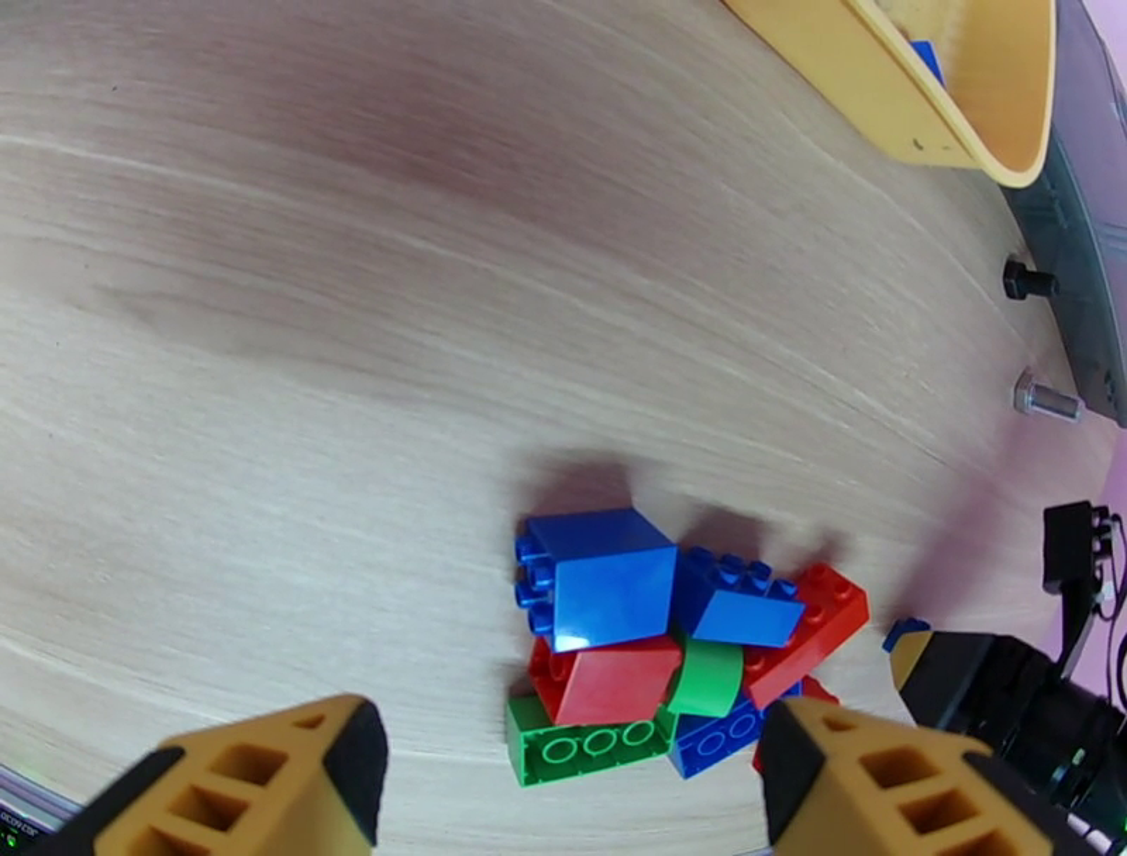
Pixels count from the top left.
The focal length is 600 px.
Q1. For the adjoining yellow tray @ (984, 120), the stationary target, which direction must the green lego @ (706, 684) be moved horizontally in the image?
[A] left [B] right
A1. B

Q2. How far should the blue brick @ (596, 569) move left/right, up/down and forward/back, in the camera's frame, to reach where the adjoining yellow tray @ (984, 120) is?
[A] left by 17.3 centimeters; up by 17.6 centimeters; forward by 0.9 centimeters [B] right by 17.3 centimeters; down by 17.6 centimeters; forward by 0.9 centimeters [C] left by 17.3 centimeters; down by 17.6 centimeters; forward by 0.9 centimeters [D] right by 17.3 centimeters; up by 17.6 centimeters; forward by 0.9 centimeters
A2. D

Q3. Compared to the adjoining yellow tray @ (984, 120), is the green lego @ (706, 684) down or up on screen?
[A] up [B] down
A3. B

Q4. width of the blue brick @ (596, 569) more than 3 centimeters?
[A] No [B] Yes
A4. B

